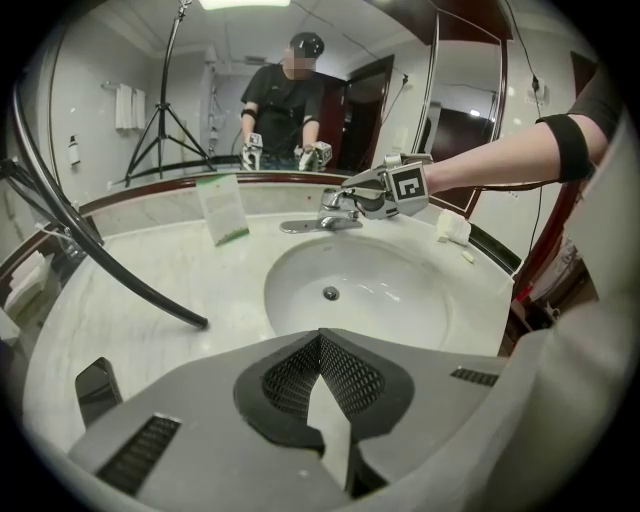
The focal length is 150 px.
How much more depth does the spot at column 360, row 192 have than the spot at column 438, row 281? Answer in cm. No need to be exact.
Approx. 20 centimetres.
How do the spot at column 240, row 317 and the spot at column 288, row 280 compare, which is closer to the camera?
The spot at column 240, row 317.
What is the distance between the camera and the spot at column 215, row 318? Answer in cm. No need to be exact.
Approx. 18 centimetres.
Checking: how far is the spot at column 304, row 289 from my camera right now? Answer in cm. No need to be exact.
Approx. 44 centimetres.
